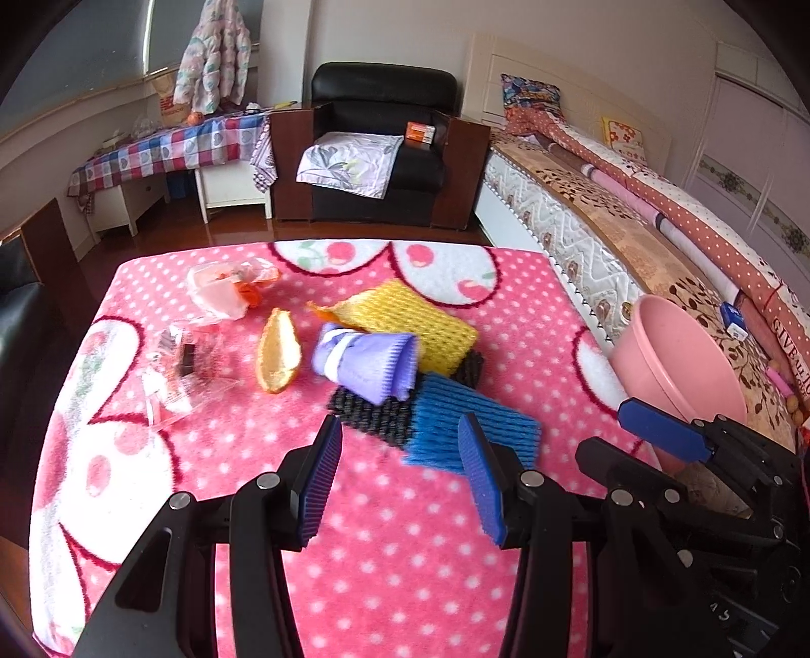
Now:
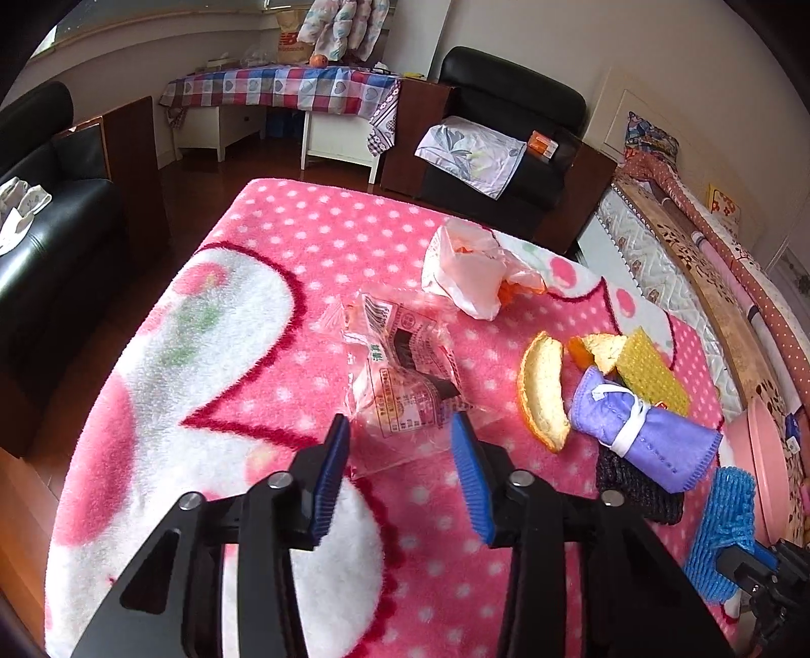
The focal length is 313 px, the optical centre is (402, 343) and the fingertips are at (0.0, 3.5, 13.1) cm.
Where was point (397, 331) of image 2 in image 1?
[184, 345]
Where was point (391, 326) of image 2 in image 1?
[180, 343]
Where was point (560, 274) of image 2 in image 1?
[336, 255]
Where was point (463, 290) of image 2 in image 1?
[216, 306]
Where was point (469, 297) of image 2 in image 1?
[222, 309]
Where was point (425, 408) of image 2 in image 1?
[188, 386]
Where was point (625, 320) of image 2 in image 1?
[418, 270]
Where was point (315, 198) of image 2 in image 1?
[155, 266]
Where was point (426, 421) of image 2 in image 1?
[193, 389]
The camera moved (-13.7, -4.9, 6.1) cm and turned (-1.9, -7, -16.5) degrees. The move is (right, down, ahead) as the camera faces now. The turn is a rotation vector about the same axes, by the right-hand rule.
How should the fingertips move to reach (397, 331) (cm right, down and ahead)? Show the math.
Match in image 1: (184, 345)
Lens distortion: too large to triangulate
Depth by eye ≈ 16.1 cm
Right of the camera = (x − centre x) × depth / focal length = (397 − 402) × 16.1 / 313 = -0.3 cm
Down from the camera = (y − centre y) × depth / focal length = (331 − 343) × 16.1 / 313 = -0.6 cm
Offset = (right, down, depth) − fingertips = (-0.3, -0.6, 16.1) − (0.0, 3.5, 13.1) = (-0.3, -4.1, 3.0) cm
Would closing now pinch that exact spot? no
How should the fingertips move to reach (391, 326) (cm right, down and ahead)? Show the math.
Match in image 1: (180, 343)
Lens distortion: too large to triangulate
Depth by eye ≈ 16.1 cm
Right of the camera = (x − centre x) × depth / focal length = (391 − 402) × 16.1 / 313 = -0.6 cm
Down from the camera = (y − centre y) × depth / focal length = (326 − 343) × 16.1 / 313 = -0.9 cm
Offset = (right, down, depth) − fingertips = (-0.6, -0.9, 16.1) − (0.0, 3.5, 13.1) = (-0.6, -4.4, 3.0) cm
Would closing now pinch that exact spot? no
